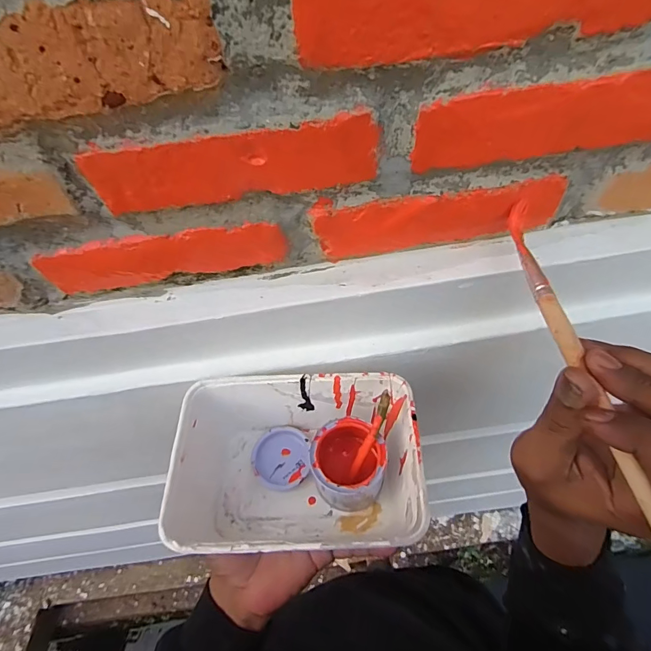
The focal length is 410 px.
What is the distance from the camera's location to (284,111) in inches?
8.04

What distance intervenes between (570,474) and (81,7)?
1.034ft

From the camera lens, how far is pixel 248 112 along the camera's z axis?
204 millimetres

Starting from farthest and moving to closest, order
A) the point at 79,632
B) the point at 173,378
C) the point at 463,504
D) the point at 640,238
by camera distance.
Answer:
the point at 79,632, the point at 463,504, the point at 173,378, the point at 640,238

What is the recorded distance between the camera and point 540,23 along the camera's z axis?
180 mm

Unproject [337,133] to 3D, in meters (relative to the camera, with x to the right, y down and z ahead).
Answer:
(0.006, -0.100, 0.213)

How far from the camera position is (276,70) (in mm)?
191

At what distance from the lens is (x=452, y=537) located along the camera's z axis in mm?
1338

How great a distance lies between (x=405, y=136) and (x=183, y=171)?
4.81 inches

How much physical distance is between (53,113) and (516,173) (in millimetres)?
250

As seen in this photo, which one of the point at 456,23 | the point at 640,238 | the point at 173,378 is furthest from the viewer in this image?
the point at 173,378

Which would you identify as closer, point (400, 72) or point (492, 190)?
point (400, 72)

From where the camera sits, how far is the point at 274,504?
1.099ft

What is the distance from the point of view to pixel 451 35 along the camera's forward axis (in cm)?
18.0

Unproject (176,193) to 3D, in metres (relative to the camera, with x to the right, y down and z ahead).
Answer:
(-0.086, -0.076, 0.237)

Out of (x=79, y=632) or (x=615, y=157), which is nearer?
(x=615, y=157)

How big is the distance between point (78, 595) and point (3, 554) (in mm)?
308

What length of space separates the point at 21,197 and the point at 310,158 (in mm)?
159

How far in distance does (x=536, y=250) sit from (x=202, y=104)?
235mm

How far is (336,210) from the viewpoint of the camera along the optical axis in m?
0.256

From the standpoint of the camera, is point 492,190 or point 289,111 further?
point 492,190

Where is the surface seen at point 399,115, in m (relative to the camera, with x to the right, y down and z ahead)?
(0.038, -0.109, 0.212)

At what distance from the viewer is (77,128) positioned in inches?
8.00
